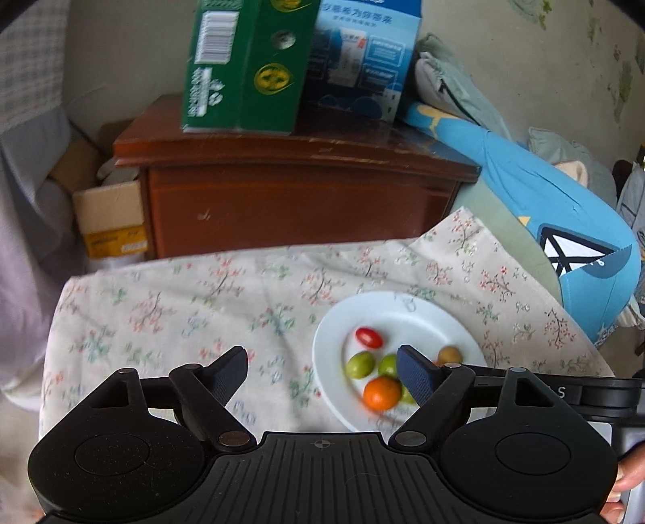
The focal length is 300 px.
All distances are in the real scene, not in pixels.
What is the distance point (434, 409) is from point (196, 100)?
0.29 m

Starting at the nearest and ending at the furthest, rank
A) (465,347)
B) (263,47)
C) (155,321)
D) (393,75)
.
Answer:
(263,47) < (155,321) < (465,347) < (393,75)

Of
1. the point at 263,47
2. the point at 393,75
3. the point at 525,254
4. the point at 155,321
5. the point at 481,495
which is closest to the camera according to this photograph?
the point at 481,495

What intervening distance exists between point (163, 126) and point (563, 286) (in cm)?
51.1

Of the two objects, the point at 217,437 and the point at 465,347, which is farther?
the point at 465,347

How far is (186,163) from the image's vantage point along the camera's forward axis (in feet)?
0.84

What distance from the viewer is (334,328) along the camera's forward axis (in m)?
0.31

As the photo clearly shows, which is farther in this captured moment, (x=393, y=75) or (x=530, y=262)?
(x=393, y=75)

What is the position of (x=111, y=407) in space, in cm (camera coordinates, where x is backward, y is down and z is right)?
(-6.7, 3.8, -6.3)

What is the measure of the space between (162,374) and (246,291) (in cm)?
13.8

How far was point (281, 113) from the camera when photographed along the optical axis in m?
0.26

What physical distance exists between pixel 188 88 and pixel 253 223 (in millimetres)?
179

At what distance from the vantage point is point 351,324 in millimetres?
326

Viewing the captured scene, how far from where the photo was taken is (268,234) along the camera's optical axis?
37.2cm

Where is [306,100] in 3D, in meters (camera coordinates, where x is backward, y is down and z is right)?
(-0.495, -0.334, -0.033)

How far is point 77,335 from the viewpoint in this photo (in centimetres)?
23.5

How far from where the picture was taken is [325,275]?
1.231 feet

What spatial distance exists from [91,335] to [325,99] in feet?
1.73

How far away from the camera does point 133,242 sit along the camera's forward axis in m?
0.43

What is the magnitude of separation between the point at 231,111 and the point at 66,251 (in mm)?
374

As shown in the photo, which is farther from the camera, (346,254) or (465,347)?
(346,254)

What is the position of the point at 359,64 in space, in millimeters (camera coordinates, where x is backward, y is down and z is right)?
(-443, -388, 65)

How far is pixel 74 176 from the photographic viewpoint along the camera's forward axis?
0.36 m
